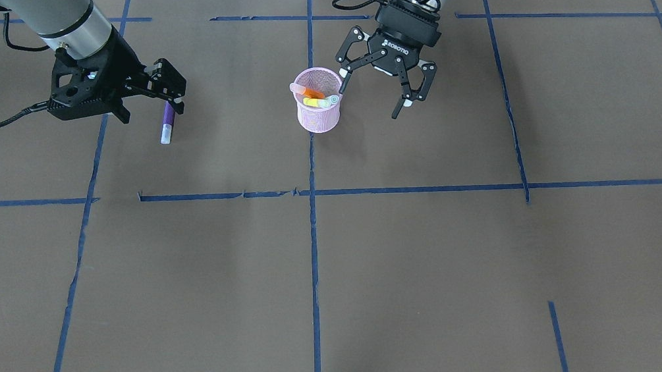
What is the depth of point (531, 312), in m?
0.76
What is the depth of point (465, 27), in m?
1.01
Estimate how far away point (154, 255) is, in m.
0.78
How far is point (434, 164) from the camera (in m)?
0.87
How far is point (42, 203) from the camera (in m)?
0.81
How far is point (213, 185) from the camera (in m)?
0.83
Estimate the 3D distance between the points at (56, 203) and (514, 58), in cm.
93.7
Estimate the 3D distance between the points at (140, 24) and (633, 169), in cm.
104.2
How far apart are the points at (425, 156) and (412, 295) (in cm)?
25.9
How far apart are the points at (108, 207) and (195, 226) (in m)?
0.16
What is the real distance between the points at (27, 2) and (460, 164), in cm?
70.8
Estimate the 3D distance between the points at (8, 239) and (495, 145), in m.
0.89
